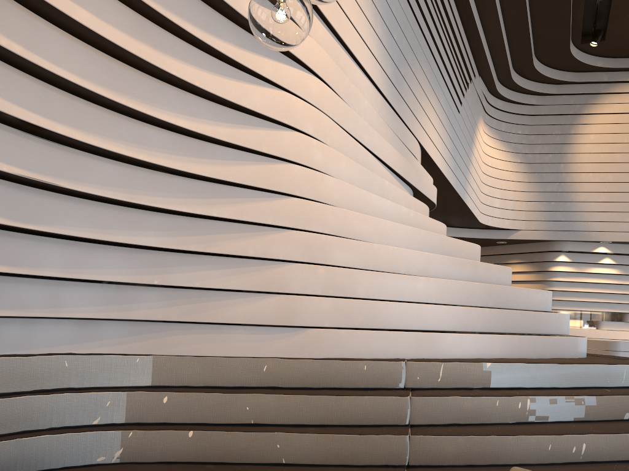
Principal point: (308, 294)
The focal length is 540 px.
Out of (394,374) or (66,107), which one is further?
(394,374)

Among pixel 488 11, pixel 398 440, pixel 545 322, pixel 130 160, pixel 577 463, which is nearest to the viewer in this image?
pixel 130 160

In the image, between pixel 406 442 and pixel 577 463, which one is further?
pixel 577 463

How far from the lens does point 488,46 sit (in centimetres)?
838

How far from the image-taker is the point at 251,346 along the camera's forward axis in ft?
9.66

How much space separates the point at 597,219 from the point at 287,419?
29.6 ft

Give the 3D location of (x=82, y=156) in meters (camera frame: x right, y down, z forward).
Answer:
(-0.95, -0.58, 2.27)

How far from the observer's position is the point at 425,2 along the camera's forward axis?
5.45 meters

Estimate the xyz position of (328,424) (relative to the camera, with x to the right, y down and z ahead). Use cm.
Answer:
(11, 70, 291)

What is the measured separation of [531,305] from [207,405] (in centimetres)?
274

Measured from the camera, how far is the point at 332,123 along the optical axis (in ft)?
10.7

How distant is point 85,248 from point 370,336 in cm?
163

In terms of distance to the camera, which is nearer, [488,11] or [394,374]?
[394,374]

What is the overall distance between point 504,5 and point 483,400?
667 cm

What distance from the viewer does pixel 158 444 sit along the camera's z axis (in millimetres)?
2674

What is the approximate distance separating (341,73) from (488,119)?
7.23m

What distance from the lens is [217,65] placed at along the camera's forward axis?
8.35ft

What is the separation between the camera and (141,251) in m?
2.65

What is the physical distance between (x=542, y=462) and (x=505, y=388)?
60 cm

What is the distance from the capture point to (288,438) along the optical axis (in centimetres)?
276

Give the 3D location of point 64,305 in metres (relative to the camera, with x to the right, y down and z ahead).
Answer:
(-1.12, 0.05, 2.50)

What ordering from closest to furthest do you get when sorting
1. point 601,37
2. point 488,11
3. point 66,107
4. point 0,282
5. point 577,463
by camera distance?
point 66,107 < point 0,282 < point 577,463 < point 488,11 < point 601,37

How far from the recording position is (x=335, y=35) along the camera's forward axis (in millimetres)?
3359
